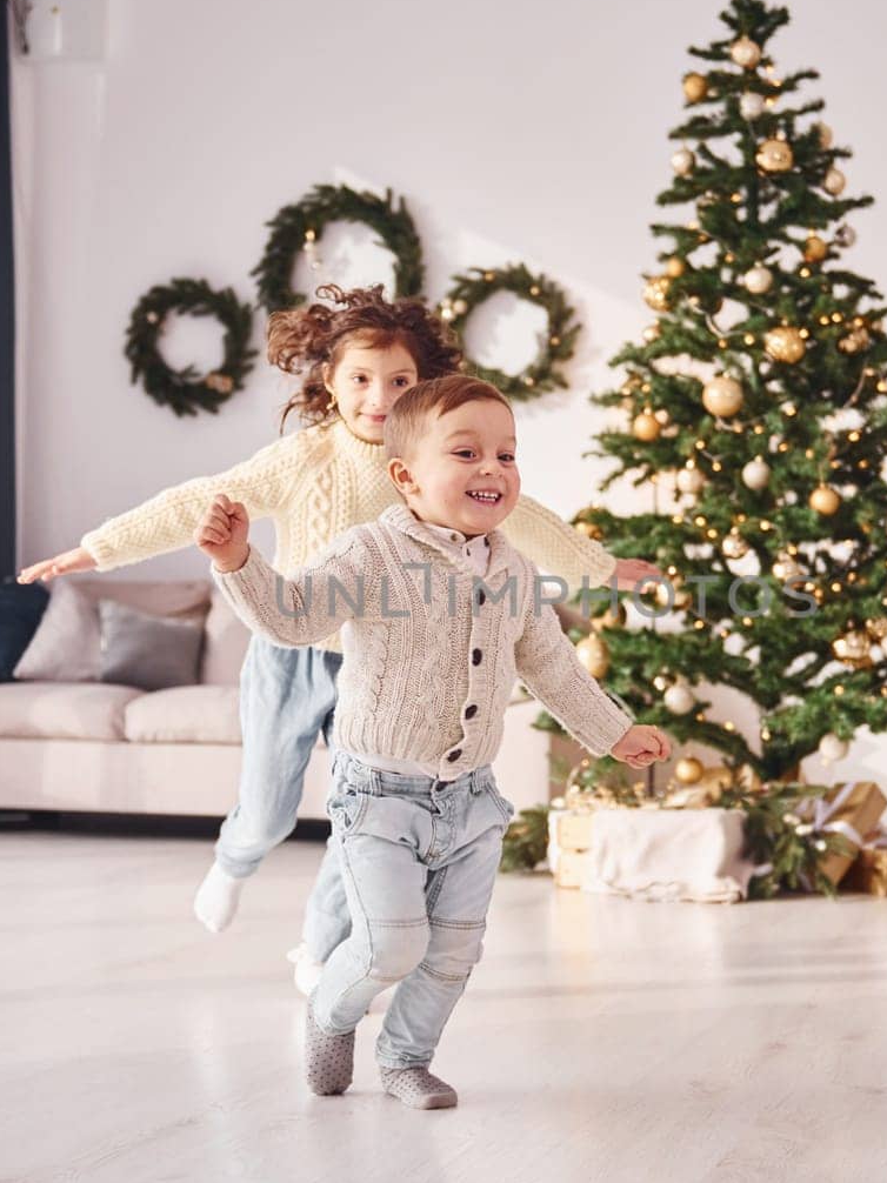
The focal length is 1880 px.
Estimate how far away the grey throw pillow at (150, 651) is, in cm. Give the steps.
Endpoints: (98, 645), (204, 645)
True span ~ 31.6 cm
Span in the image = 204 - 98 = 106 px
Depth = focal length * true span / span in the image = 1880 * 31.6 / 106 = 560.5 cm
